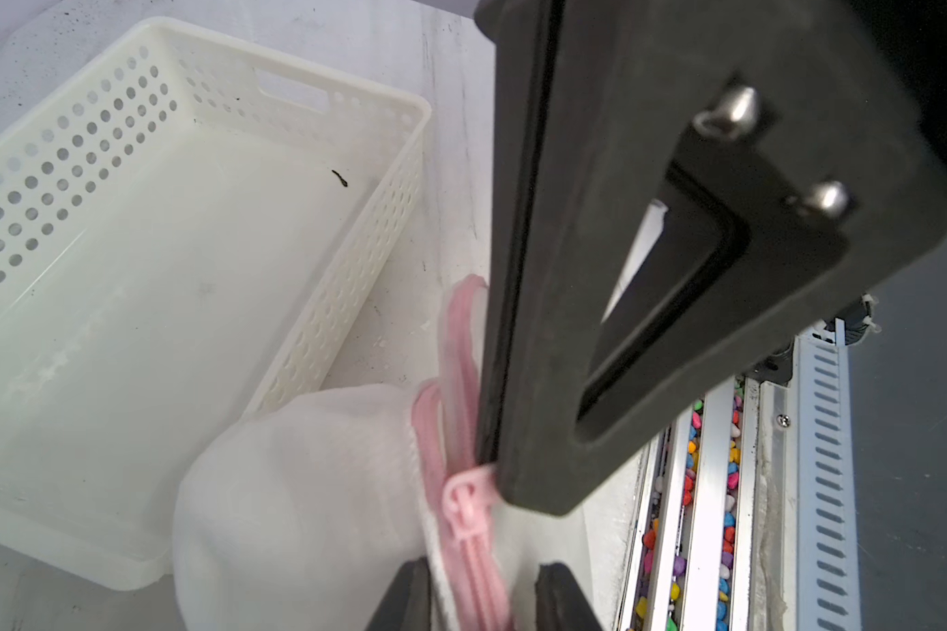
Along the horizontal axis, does the gripper sit right of the basket @ <357, 265>?
Yes.
Quick check: is the pink plastic zip @ <469, 501> within 1 centimetre of the fingertips on the gripper, as the crow flies?
No.
Which is true of the basket @ <357, 265> compared with the pink plastic zip @ <469, 501>: it is farther from the camera, or it is closer to the camera?
Farther.
To reach the pink plastic zip @ <469, 501> in this image, which way should the basket @ <357, 265> go vertically?
Down.
